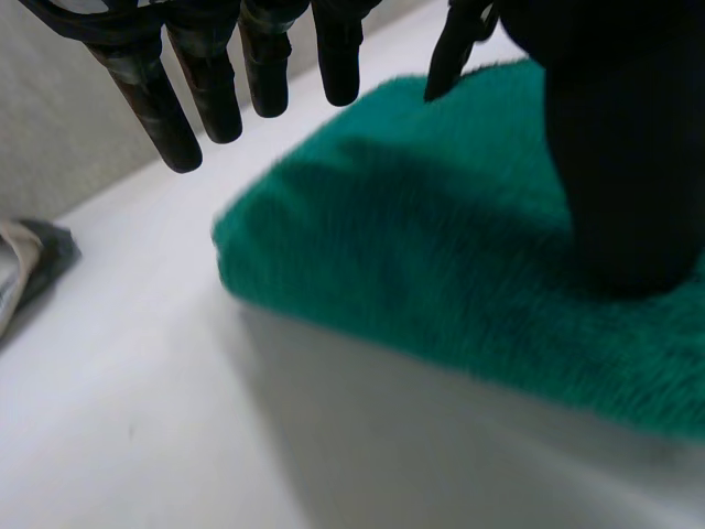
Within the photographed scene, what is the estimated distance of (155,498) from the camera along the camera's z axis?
158 millimetres

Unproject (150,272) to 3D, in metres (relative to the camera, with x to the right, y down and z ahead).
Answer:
(-0.142, 0.003, 0.300)

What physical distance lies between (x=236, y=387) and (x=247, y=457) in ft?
0.119

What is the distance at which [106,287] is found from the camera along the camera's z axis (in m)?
0.311

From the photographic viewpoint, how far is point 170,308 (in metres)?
0.253

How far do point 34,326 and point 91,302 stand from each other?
0.046 m

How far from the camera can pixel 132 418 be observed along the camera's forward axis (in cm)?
19.4

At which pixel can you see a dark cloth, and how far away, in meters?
(43, 248), 0.353 meters

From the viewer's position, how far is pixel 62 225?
0.537 m

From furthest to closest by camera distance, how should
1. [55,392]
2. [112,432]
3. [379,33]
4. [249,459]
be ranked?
[379,33]
[55,392]
[112,432]
[249,459]

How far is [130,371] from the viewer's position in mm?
220

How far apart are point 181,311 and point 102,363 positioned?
4.9cm

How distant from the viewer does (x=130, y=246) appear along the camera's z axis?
35.6 centimetres

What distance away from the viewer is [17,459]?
0.200 metres

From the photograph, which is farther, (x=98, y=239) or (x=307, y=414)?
(x=98, y=239)

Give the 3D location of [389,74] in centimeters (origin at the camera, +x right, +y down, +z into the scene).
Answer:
(3.8, -20.6, 45.7)

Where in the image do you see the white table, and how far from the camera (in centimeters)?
(165, 419), 18.6 centimeters

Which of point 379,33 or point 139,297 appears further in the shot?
point 379,33

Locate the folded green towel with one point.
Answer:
(441,265)

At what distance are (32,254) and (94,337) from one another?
0.396 ft
